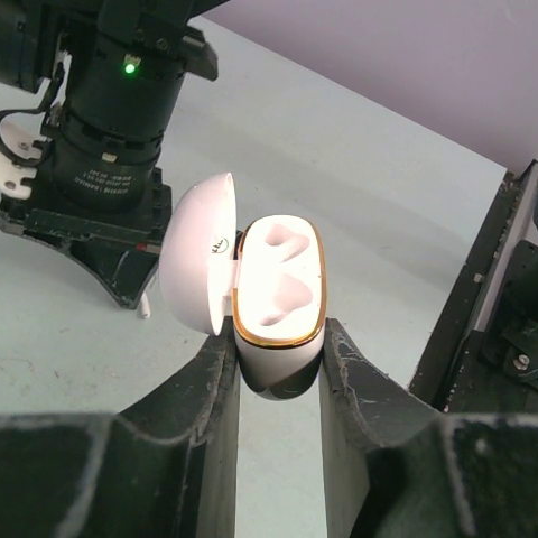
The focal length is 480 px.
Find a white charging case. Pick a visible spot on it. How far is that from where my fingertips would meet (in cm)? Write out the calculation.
Where the fingertips would meet: at (285, 327), depth ≈ 14.9 cm
White charging case: at (271, 283), depth ≈ 11.9 cm
Forward = object depth - fingertip depth = 11.9 - 14.9 = -3.0 cm
Right of the fingertips ≈ -0.3 cm
Down from the fingertips ≈ -1.5 cm
Distance = sqrt(forward^2 + right^2 + down^2) = sqrt((-3.0)^2 + (-0.3)^2 + (-1.5)^2) = 3.4 cm
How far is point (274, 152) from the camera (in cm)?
57.7
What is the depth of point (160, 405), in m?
0.082
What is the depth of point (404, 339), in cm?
43.3
